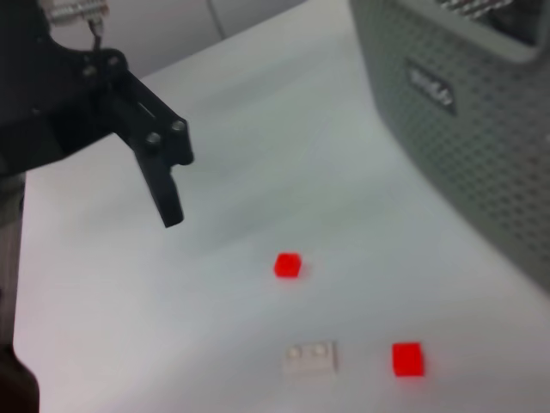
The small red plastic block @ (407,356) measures 1.6 cm across.
